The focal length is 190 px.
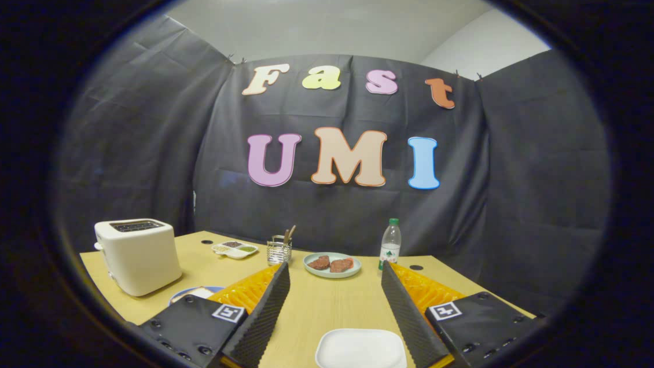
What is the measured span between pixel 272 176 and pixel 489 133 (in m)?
1.353

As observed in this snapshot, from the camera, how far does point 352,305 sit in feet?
1.237

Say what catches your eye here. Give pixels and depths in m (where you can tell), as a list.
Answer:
- blue-rimmed plate (203,292)
- small divided dish (235,249): 0.676 m
- toaster (138,255)

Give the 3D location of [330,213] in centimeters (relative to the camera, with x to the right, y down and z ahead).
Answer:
(1.5, 16.8, 92.2)

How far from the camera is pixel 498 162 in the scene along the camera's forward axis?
0.754 metres

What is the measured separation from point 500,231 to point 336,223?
0.916 metres

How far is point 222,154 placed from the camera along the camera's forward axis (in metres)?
1.004

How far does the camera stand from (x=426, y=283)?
9.4 centimetres

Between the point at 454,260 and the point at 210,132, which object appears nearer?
the point at 454,260

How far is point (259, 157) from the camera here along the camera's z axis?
99.2 cm

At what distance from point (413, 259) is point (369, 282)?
0.301 metres

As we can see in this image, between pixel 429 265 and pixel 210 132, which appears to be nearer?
pixel 429 265

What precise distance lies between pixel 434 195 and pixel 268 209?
868 millimetres

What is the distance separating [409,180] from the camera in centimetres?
89.8

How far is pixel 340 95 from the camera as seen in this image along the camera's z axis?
3.250 ft

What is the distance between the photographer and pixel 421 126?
0.926 m

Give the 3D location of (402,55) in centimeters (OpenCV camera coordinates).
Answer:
(62.0, -129.9, 118.2)

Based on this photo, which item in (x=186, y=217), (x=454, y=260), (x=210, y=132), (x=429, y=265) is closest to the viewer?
(x=429, y=265)
